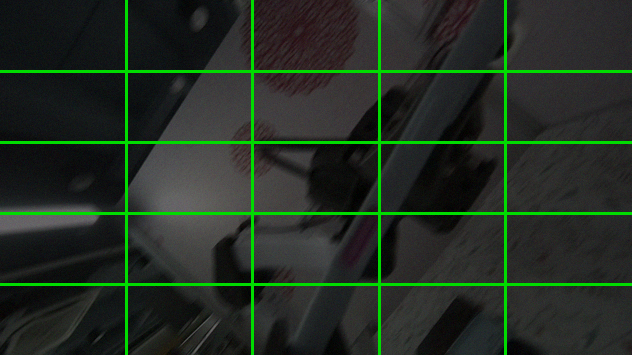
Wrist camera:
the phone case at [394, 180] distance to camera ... 8.0 cm.
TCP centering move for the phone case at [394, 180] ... 3.1 cm to the right and 5.8 cm up.
